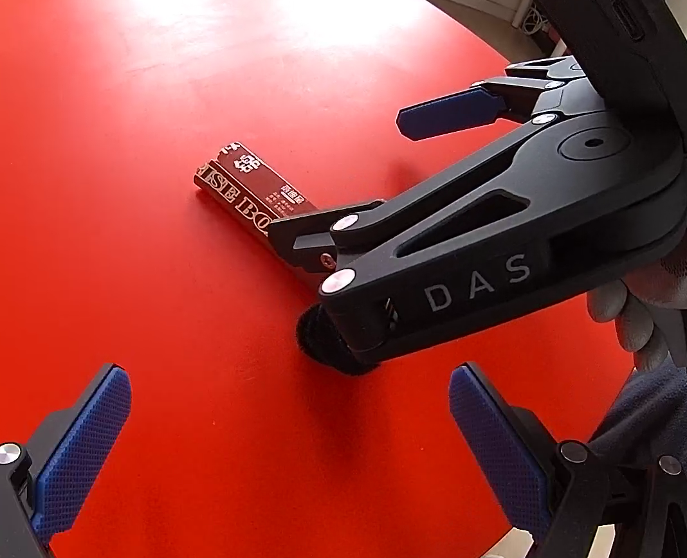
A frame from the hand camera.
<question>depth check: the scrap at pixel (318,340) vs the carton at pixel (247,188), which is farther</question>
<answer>carton</answer>
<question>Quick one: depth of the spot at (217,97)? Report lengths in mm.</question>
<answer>199</answer>
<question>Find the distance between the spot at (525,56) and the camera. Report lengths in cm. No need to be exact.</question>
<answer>145</answer>
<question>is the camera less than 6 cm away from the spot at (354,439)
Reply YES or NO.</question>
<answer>NO</answer>
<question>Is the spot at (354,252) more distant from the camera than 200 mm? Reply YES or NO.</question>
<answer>NO</answer>
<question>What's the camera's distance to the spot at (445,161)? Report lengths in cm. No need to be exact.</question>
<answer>21</answer>
